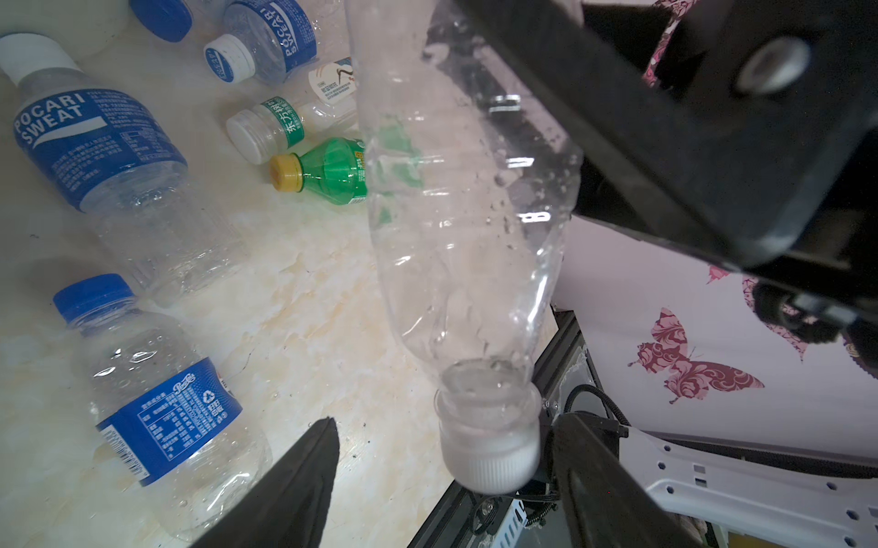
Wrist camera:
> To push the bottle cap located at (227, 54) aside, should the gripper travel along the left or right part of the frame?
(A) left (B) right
A
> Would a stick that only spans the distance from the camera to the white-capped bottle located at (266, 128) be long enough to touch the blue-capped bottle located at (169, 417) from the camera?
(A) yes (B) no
A
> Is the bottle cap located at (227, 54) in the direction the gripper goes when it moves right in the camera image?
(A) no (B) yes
A
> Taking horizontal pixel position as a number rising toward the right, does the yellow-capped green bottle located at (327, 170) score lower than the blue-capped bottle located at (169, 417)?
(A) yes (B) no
B
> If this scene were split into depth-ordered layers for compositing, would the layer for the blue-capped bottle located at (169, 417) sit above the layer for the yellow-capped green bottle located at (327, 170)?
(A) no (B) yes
B
